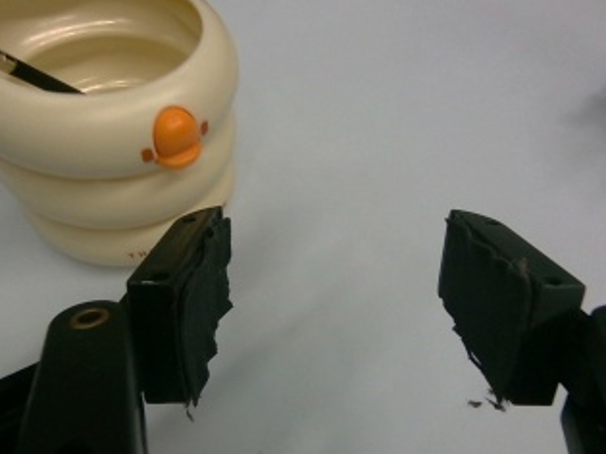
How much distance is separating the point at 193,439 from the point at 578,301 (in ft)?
0.509

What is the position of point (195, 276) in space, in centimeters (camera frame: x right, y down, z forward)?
(-2.0, 0.9, 7.8)

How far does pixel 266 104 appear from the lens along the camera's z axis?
280 millimetres

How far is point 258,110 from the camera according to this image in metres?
0.276

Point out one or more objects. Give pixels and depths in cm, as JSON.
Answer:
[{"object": "pot", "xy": [95, 120], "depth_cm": 12.8}, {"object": "small orange knob", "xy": [176, 137], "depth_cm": 13.8}]

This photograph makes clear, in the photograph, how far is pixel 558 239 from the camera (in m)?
0.261

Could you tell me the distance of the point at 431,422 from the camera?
190 millimetres

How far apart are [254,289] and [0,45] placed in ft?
0.480

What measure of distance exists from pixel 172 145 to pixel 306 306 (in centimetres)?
10.7

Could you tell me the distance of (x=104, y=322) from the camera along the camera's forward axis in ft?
0.220

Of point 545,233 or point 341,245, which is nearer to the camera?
point 341,245

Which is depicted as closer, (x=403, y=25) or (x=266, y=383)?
(x=266, y=383)

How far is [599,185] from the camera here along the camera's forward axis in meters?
0.293

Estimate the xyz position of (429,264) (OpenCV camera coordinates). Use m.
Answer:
(0.071, 0.021, 0.235)

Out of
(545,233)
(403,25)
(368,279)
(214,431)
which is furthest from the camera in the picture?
(403,25)

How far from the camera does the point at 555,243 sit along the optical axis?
0.259 metres

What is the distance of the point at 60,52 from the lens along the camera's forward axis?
0.186m

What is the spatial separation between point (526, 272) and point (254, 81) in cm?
25.3
